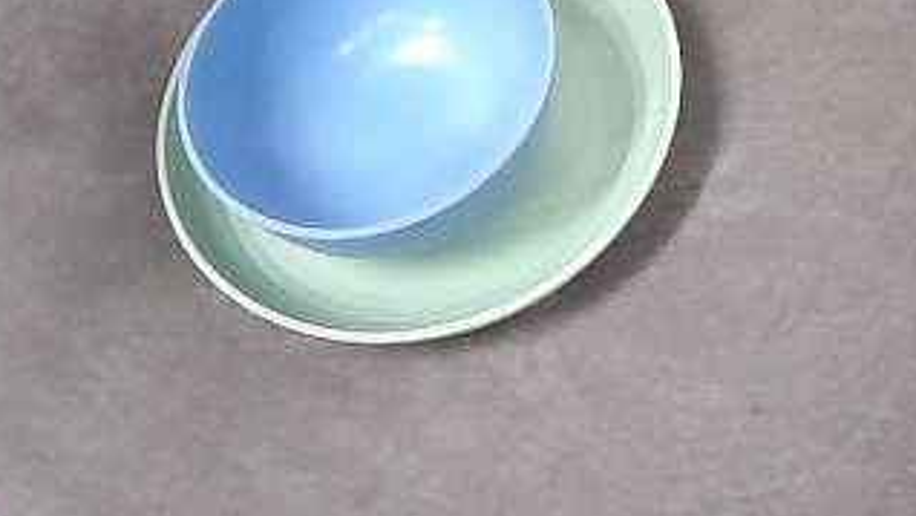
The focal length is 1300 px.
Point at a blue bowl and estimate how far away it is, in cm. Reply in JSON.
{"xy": [370, 70], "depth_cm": 50.1}
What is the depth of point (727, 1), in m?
0.499
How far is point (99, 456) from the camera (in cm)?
46.6
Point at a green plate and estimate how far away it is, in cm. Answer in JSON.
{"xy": [594, 157], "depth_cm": 47.1}
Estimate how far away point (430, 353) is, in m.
0.458
